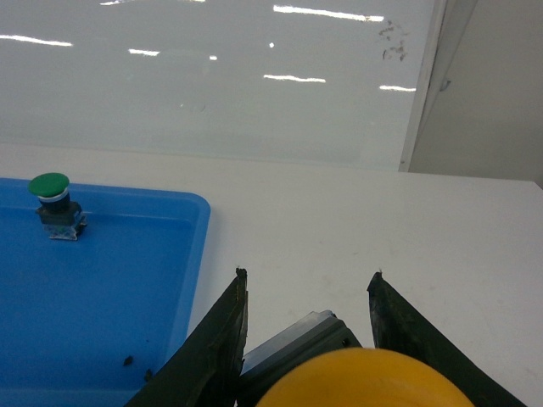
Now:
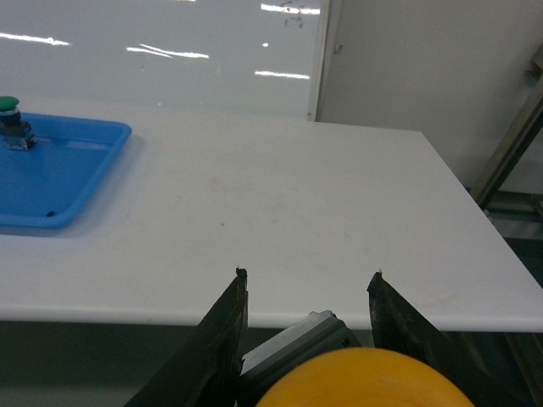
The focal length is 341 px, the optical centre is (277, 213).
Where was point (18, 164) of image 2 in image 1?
[68, 266]
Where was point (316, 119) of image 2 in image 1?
[410, 170]
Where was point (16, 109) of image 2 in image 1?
[65, 192]
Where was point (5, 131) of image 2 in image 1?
[49, 218]
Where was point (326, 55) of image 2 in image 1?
[430, 93]
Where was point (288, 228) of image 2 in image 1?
hidden
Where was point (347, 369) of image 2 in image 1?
on the gripper
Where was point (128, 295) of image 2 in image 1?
out of view
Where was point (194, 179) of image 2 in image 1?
[302, 276]
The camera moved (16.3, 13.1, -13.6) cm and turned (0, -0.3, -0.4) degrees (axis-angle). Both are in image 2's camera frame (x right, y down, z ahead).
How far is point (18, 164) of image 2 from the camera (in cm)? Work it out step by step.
Same point in image 1: (68, 266)
Lens distortion: small
Corrected for the turn = (68, 266) rotated by (0, 0.3, 0.4) degrees = (70, 264)
Parallax in y = 264 - 164 = 100 px
Pixels from centre = 264 - 213 = 51 px
Depth = (focal length * move down - pixels from centre * move ahead) / parallax = (341 * 13.1 - 51 * (-13.6)) / 100 = (4467.1 - (-693.6)) / 100 = 5160.7 / 100 = 51.6 cm
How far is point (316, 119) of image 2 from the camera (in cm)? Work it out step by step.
Same point in image 1: (410, 170)
Lens distortion: small
Corrected for the turn = (410, 170) rotated by (0, 0.3, 0.4) degrees = (412, 171)
Parallax in x = 412 - 316 = 96 px
Pixels from centre = 412 - 277 = 135 px
Depth = (focal length * move right - pixels from centre * move ahead) / parallax = (341 * 16.3 - 135 * (-13.6)) / 96 = (5558.3 - (-1836)) / 96 = 7394.3 / 96 = 77.0 cm
